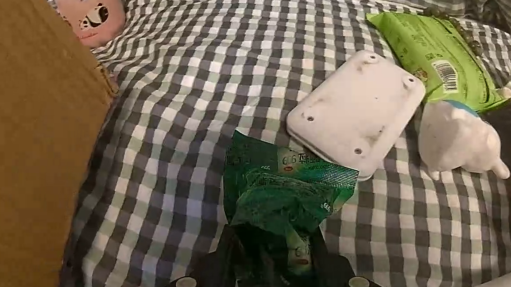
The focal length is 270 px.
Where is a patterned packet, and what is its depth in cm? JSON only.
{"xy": [279, 192], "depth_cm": 10.2}
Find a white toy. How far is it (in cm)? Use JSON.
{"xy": [454, 138], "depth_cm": 13.6}
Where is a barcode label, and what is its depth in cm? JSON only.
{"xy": [444, 70], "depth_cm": 17.7}
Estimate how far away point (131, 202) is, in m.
0.16
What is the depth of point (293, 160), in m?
0.13
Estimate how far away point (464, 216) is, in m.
0.15
